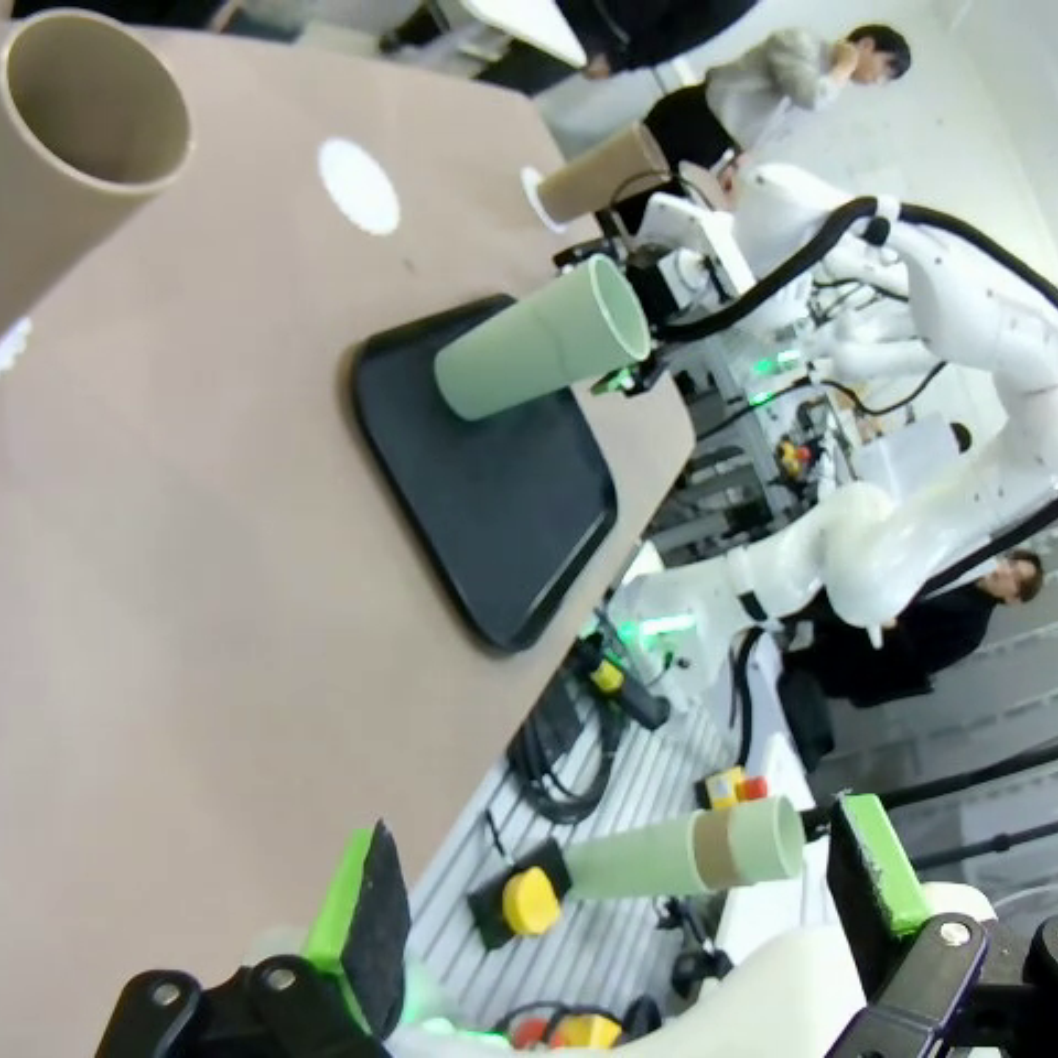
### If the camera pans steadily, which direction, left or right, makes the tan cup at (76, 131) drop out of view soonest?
right

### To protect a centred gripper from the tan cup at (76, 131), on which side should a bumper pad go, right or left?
left

